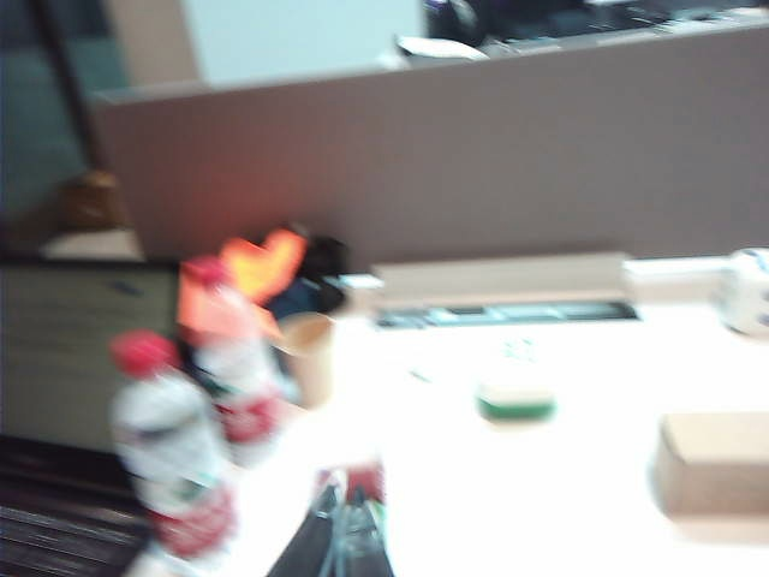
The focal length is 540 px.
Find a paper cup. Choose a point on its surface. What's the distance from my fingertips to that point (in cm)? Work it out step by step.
Where the fingertips would meet: at (341, 508), depth ≈ 9.5 cm
Paper cup: at (305, 341), depth ≈ 64.7 cm
Ahead = object depth - fingertip depth = 64.7 - 9.5 = 55.2 cm
Right of the fingertips ≈ -9.6 cm
Down from the fingertips ≈ 2.4 cm
Total distance = √(ahead² + right² + down²) = √(55.2² + (-9.6)² + 2.4²) = 56.1 cm
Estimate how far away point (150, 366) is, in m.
0.382
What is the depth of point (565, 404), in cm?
60.4
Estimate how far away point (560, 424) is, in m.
0.578
